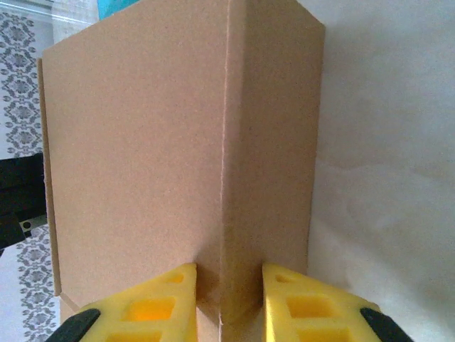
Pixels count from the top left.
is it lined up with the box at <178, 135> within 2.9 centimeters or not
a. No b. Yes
a. No
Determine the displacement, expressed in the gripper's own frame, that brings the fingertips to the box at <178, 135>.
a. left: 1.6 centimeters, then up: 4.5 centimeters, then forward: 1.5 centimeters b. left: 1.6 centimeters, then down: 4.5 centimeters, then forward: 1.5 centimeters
a. left: 1.6 centimeters, then up: 4.5 centimeters, then forward: 1.5 centimeters
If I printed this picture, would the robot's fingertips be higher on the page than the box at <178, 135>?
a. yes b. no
b. no
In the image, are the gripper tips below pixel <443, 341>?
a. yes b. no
b. no
